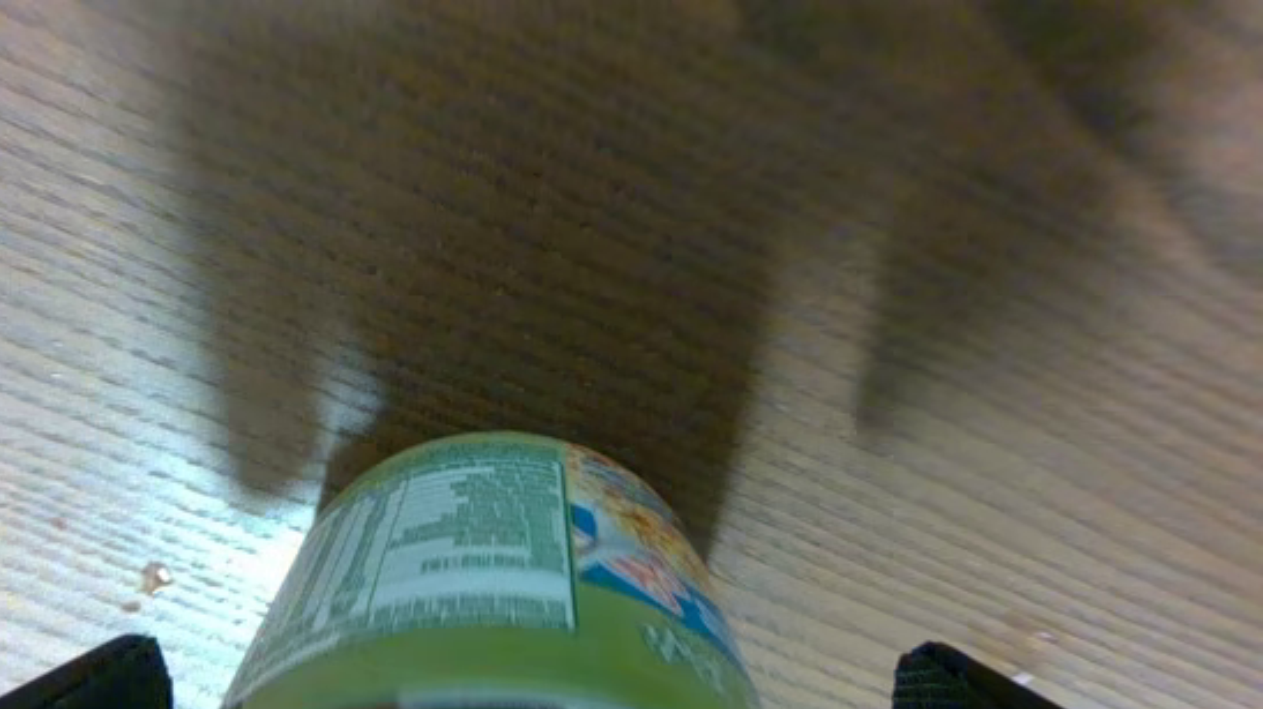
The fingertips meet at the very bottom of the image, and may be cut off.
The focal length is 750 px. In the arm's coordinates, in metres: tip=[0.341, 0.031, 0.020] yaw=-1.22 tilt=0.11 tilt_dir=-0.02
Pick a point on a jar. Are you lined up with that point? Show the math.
Jar: at (502, 624)
Spot straight below the gripper: (514, 548)
Offset right in the picture ≈ -0.002 m
Offset up in the picture ≈ 0.023 m (as if seen from straight overhead; perspective puts the point's pixel below the landing spot)
Picture right, in the arm's axes = (cos(yaw), sin(yaw)) = (cos(-1.22), sin(-1.22)) = (0.344, -0.939)
Picture up, in the arm's axes = (-sin(yaw), cos(yaw)) = (0.939, 0.344)
Move = offset right × picture right + offset up × picture up = -0.002 × (0.344, -0.939) + 0.023 × (0.939, 0.344) = (0.021, 0.010) m
Target = tip + move = (0.341, 0.031) + (0.021, 0.010) = (0.362, 0.041) m
Length of the move = √(0.021² + 0.010²) = 0.023 m
Lined up (within 0.02 m)? 0.023 ≥ 0.02, so no
